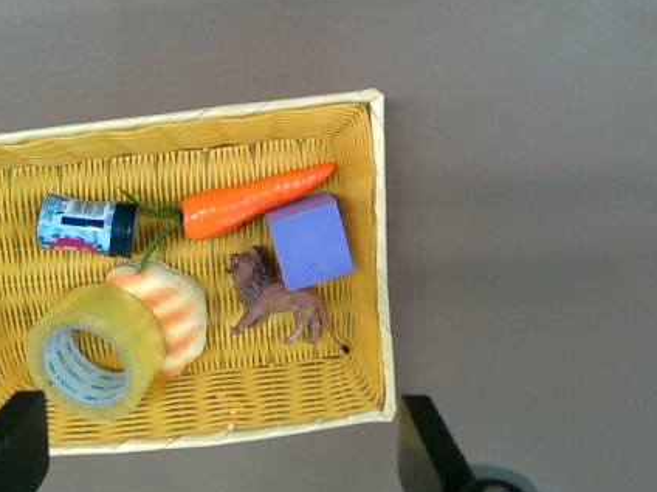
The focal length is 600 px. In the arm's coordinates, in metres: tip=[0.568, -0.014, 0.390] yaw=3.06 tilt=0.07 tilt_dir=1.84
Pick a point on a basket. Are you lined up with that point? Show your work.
Basket: pixel (143, 124)
Going straight down, the gripper lands at: (242, 186)
Offset right in the image: about -0.075 m
Offset up in the image: about 0.058 m
Image right, in the arm's axes = (cos(yaw), sin(yaw)) = (cos(3.06), sin(3.06)) = (-0.997, 0.082)
Image up, in the arm's axes = (-sin(yaw), cos(yaw)) = (-0.082, -0.997)
Move = offset right * image right + offset up * image up = -0.075 * (-0.997, 0.082) + 0.058 * (-0.082, -0.997) = (0.070, -0.064) m
Target = tip + move = (0.568, -0.014) + (0.070, -0.064) = (0.638, -0.078) m
Length of the move = sqrt(0.070^2 + (-0.064)^2) = 0.095 m
Lined up (within 0.02 m)? 0.095 >= 0.02, so no
